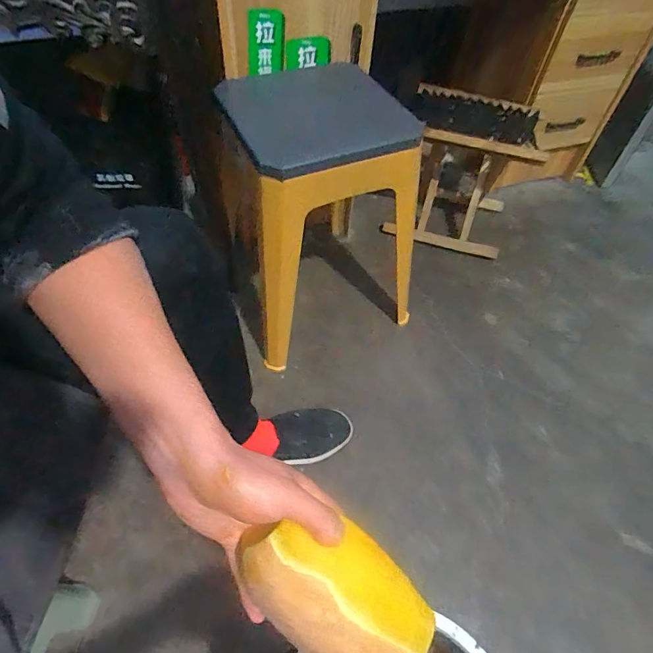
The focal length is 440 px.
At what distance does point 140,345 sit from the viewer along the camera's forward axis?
0.337 m

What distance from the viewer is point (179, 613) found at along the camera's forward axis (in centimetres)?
70.7

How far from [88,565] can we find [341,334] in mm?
650

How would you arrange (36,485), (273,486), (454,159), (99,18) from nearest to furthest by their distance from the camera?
(273,486), (36,485), (99,18), (454,159)

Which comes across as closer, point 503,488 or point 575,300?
point 503,488

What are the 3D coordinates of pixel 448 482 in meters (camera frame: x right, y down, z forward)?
(0.234, 0.299, 0.853)

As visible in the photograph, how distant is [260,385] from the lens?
97.5 centimetres

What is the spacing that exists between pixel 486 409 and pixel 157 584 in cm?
69.4

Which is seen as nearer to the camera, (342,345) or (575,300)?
(342,345)

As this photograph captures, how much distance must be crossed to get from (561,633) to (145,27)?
113.1 centimetres

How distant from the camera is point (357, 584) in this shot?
33.1 cm

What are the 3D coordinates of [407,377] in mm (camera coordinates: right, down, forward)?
(178, 113, 983)

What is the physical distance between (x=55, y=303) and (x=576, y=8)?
4.051ft

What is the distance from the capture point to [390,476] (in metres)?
0.856

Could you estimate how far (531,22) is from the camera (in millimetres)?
1021

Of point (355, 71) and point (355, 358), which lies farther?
point (355, 358)

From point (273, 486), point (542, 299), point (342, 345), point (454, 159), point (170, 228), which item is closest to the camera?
point (273, 486)

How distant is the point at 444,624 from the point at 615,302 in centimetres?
98.6

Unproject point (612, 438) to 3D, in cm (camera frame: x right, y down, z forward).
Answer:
(59.1, 23.2, 91.9)

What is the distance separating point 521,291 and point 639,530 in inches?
22.94

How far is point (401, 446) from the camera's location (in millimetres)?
890

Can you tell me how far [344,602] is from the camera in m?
0.323

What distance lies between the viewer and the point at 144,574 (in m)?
0.741
